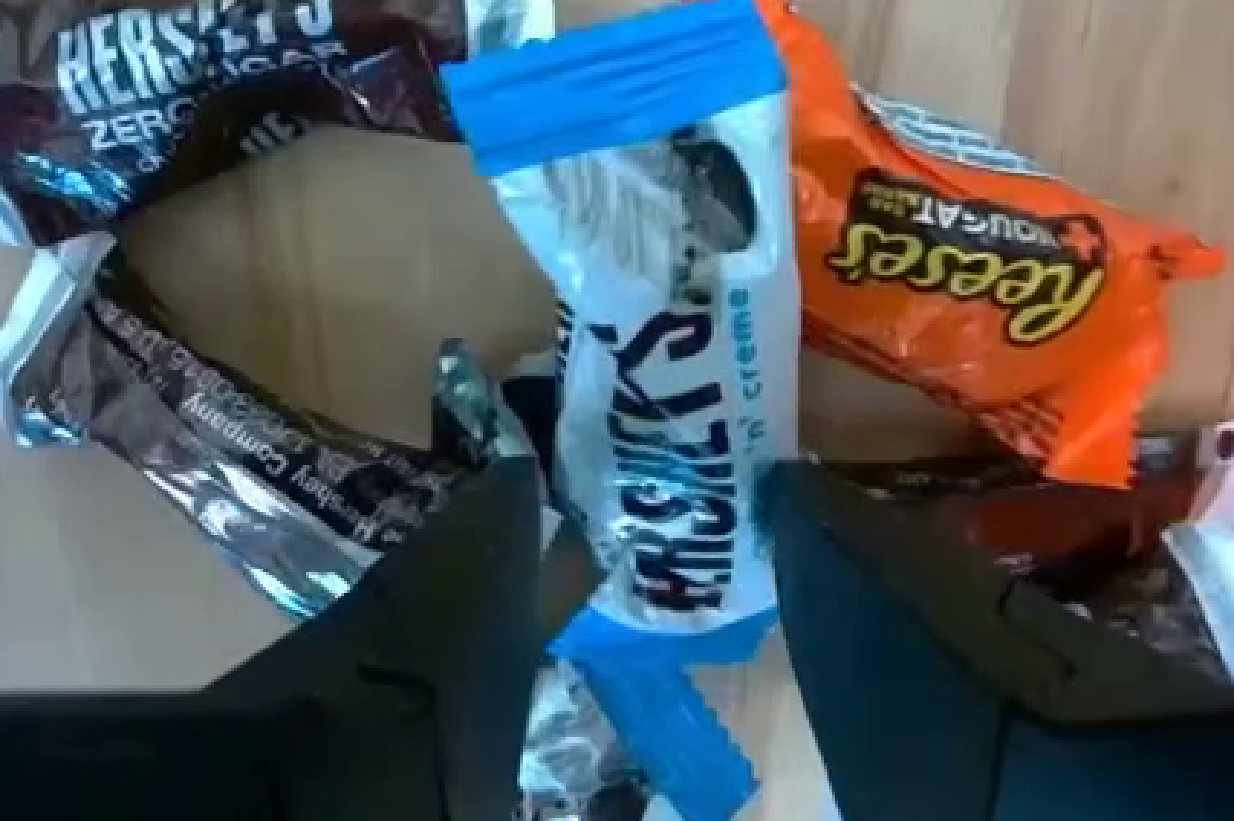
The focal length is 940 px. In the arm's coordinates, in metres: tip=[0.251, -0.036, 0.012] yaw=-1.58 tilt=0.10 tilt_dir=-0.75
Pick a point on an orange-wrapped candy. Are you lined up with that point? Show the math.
Orange-wrapped candy: at (986, 278)
Where the gripper would land: (661, 499)
Gap right in the image ≈ 0.038 m
Gap up in the image ≈ 0.024 m
Image right, in the arm's axes = (cos(yaw), sin(yaw)) = (cos(-1.58), sin(-1.58)) = (-0.009, -1.000)
Image up, in the arm's axes = (-sin(yaw), cos(yaw)) = (1.000, -0.009)
Move = gap right × image right + gap up × image up = 0.038 × (-0.009, -1.000) + 0.024 × (1.000, -0.009) = (0.024, -0.038) m
New position = tip + move = (0.251, -0.036) + (0.024, -0.038) = (0.275, -0.074) m
Distance to move = √(0.024² + (-0.038)²) = 0.045 m
Lined up (within 0.02 m)? 0.045 ≥ 0.02, so no
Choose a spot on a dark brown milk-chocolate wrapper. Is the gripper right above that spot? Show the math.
Dark brown milk-chocolate wrapper: at (99, 79)
Where the gripper would land: (661, 499)
Gap right in the image ≈ -0.061 m
Gap up in the image ≈ 0.047 m
Image right, in the arm's axes = (cos(yaw), sin(yaw)) = (cos(-1.58), sin(-1.58)) = (-0.009, -1.000)
Image up, in the arm's axes = (-sin(yaw), cos(yaw)) = (1.000, -0.009)
Move = gap right × image right + gap up × image up = -0.061 × (-0.009, -1.000) + 0.047 × (1.000, -0.009) = (0.048, 0.061) m
New position = tip + move = (0.251, -0.036) + (0.048, 0.061) = (0.299, 0.025) m
Distance to move = √(0.048² + 0.061²) = 0.078 m
Lined up (within 0.02 m)? 0.078 ≥ 0.02, so no
